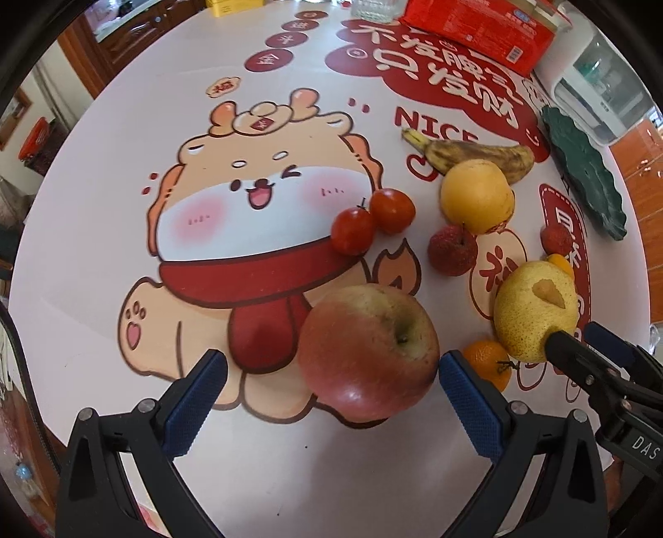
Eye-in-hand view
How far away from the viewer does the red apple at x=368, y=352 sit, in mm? roughly 96 mm
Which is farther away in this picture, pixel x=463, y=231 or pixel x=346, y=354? pixel x=463, y=231
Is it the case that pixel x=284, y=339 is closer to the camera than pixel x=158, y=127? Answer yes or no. yes
